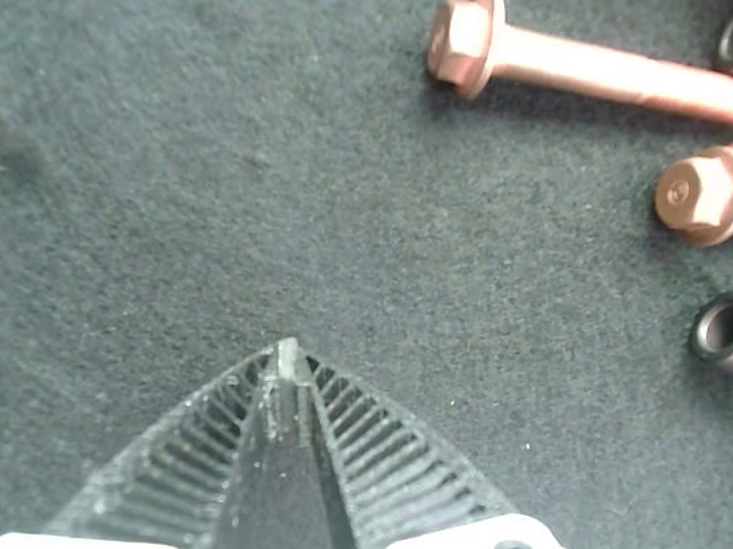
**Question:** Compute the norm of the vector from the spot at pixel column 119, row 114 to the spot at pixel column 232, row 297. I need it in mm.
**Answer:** about 55 millimetres

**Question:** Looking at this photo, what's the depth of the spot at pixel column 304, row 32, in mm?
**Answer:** about 166 millimetres

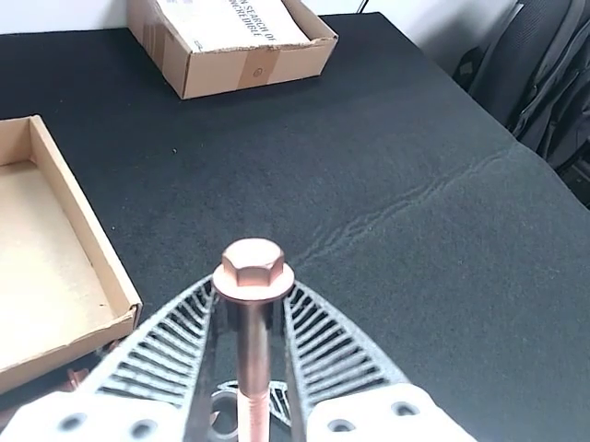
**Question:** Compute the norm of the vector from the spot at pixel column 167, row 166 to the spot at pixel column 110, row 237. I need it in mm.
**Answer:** about 105 millimetres

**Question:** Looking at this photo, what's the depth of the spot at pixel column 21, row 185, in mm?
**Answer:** about 349 millimetres

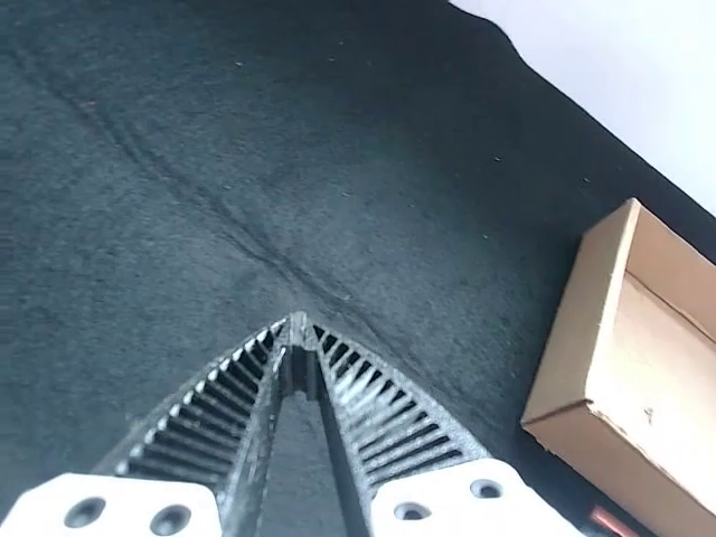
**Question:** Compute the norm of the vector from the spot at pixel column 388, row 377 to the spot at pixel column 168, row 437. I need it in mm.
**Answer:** about 44 millimetres

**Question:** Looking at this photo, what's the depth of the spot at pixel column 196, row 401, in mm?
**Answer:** about 99 millimetres

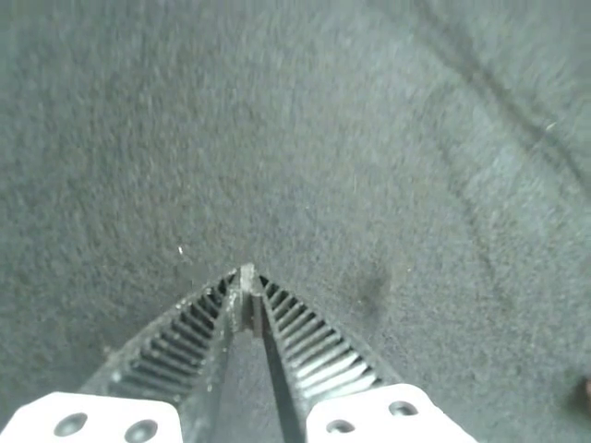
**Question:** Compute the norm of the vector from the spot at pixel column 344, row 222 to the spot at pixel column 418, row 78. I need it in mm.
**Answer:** about 72 millimetres

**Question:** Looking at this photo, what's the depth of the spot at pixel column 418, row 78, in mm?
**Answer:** about 179 millimetres

